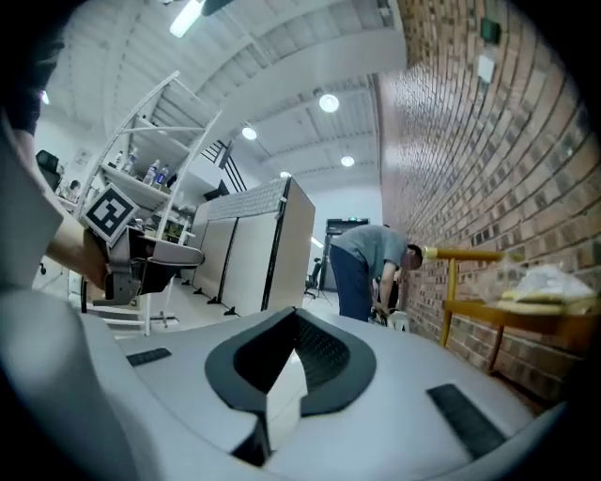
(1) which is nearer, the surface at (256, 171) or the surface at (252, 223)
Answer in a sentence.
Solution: In the comparison between the surface at (256, 171) and the surface at (252, 223), the closer to the camera is the surface at (252, 223).
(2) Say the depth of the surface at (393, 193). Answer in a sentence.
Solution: The camera's distance to the surface at (393, 193) comes out to 2.64 m.
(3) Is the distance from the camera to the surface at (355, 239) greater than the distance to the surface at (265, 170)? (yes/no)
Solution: No
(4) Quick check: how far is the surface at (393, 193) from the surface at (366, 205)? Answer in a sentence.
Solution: In the real scene, the surface at (393, 193) and the surface at (366, 205) are separated by 2.92 m, point to point.
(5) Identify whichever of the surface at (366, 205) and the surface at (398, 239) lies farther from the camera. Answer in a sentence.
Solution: Of the surface at (366, 205) and the surface at (398, 239), the more distant from the viewpoint is the surface at (366, 205).
